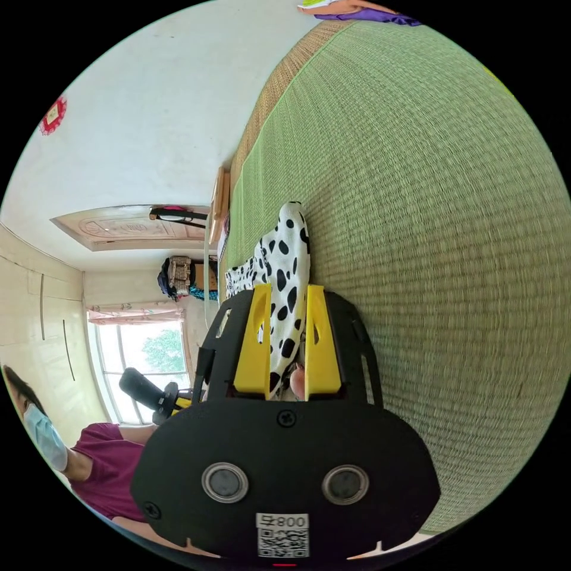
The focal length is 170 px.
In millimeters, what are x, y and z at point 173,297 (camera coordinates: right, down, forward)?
(-1748, 93, 2210)

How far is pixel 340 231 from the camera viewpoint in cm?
14.8

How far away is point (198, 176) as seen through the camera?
0.77 meters

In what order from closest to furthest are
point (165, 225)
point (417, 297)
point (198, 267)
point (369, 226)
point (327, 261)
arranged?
point (417, 297)
point (369, 226)
point (327, 261)
point (165, 225)
point (198, 267)

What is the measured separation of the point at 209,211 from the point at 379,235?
4.538 ft

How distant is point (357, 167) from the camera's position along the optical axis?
0.12 meters

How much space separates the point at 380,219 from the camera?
11.0 cm

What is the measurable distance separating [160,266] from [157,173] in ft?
7.34

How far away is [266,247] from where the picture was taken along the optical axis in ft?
0.84

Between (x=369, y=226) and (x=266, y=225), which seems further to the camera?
(x=266, y=225)

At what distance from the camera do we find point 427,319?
81 millimetres

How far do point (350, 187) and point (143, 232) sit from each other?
2.12 m

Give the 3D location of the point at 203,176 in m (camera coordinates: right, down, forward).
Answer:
(-0.503, -0.677, 0.784)

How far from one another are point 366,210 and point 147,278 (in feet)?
11.12

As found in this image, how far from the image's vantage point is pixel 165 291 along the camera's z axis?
194.6 centimetres

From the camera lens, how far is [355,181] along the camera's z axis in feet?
0.41

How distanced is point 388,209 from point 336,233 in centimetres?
5.8

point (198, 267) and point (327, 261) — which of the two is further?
point (198, 267)

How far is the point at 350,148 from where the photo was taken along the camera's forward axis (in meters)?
0.12

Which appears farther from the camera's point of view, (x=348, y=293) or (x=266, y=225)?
(x=266, y=225)

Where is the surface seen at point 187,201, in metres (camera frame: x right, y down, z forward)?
(-0.736, -0.650, 0.992)

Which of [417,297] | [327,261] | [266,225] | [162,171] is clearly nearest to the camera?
[417,297]

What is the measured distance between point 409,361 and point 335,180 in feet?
0.57
